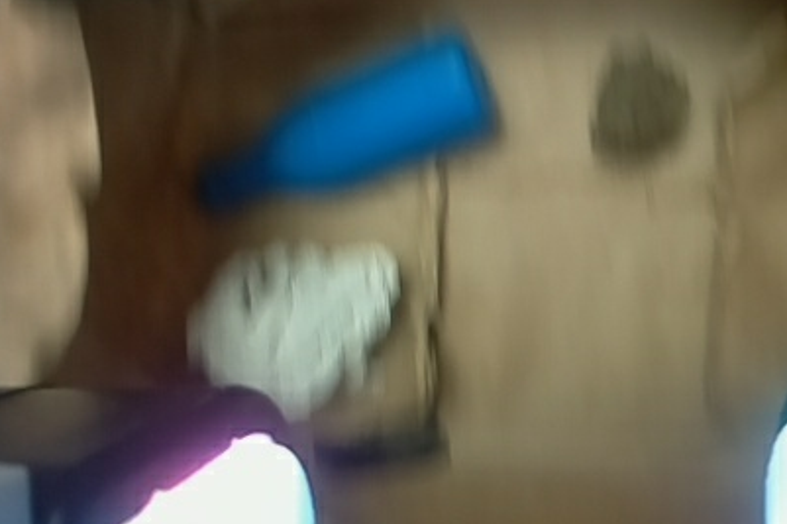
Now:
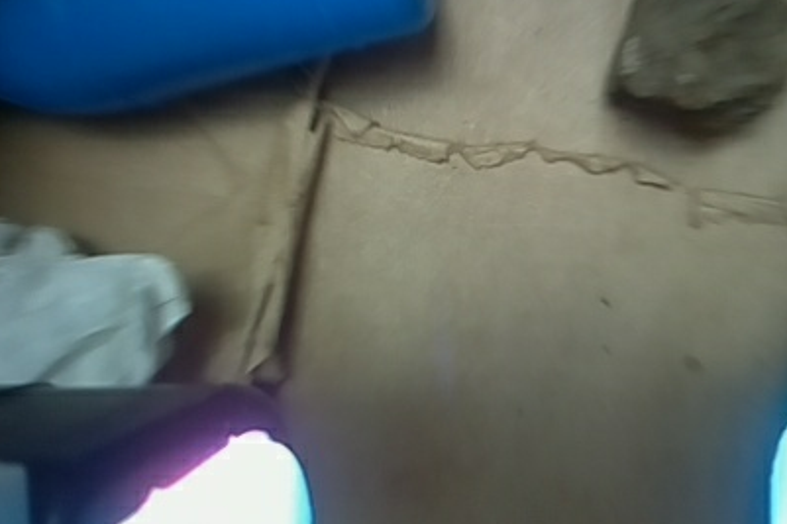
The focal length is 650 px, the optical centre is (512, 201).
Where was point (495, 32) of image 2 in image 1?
[528, 120]
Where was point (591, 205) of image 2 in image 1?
[591, 206]
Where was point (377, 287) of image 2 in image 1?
[481, 263]
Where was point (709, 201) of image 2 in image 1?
[654, 197]
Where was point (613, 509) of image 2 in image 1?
[624, 373]
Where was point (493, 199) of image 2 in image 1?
[538, 209]
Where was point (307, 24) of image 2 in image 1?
[440, 135]
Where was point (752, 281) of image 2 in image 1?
[685, 237]
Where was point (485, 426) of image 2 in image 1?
[548, 333]
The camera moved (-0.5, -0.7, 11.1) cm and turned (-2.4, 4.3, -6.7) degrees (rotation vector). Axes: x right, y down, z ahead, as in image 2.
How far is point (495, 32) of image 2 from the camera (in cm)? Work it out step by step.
Same point in image 1: (528, 120)
Lens distortion: small
Corrected for the turn = (528, 120) rotated by (2.4, -4.3, 6.7) degrees = (490, 92)
Parallax in y = 92 - 32 = 60 px
Pixels from centre = 92 - 201 = -109 px
Depth = (focal length × move down - pixels from centre × move ahead) / parallax = (650 × (-0.7) - (-109) × 11.1) / 60 = (-455 - (-1209.9)) / 60 = 754.9 / 60 = 12.6 cm
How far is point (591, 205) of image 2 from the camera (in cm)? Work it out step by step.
Same point in image 1: (591, 206)
Lens distortion: small
Corrected for the turn = (591, 206) rotated by (2.4, -4.3, 6.7) degrees = (542, 185)
Parallax in x = 542 - 591 = -49 px
Pixels from centre = 542 - 512 = 30 px
Depth = (focal length × move right - pixels from centre × move ahead) / parallax = (650 × (-0.5) - 30 × 11.1) / (-49) = (-325 - 333) / (-49) = -658 / (-49) = 13.4 cm
